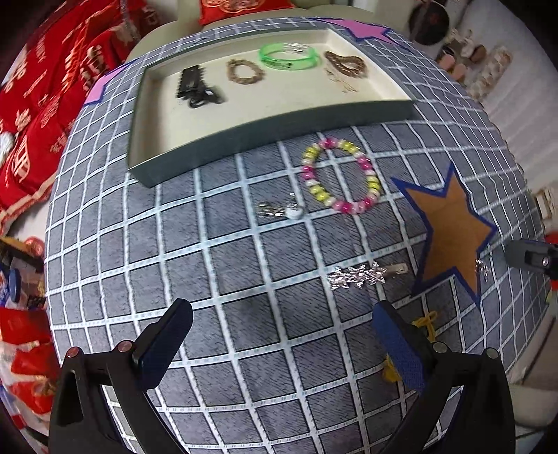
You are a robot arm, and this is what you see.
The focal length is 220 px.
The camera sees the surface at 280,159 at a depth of 6.9 in.
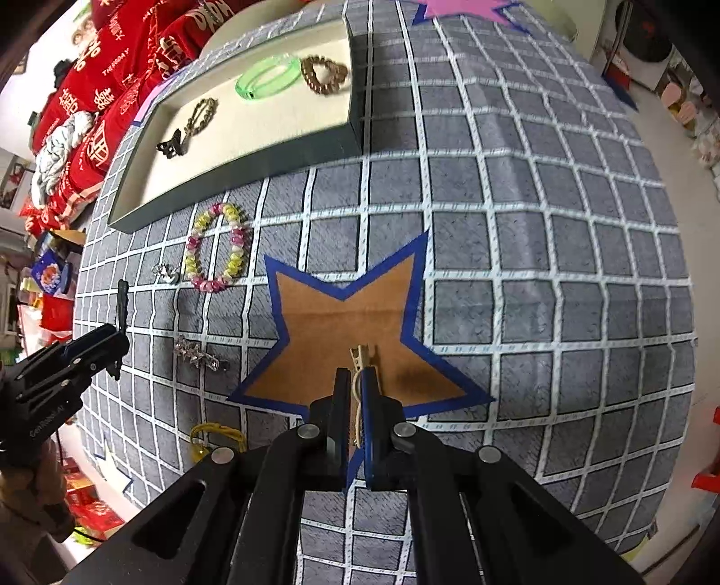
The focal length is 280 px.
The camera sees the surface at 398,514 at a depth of 5.3 in.
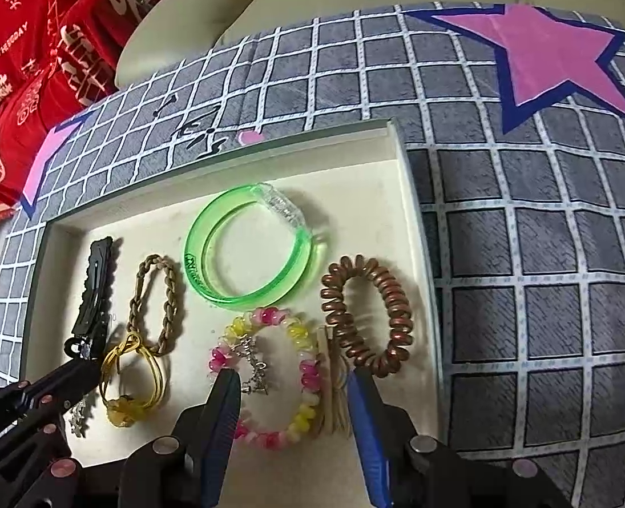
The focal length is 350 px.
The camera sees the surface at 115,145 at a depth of 12.0 in.
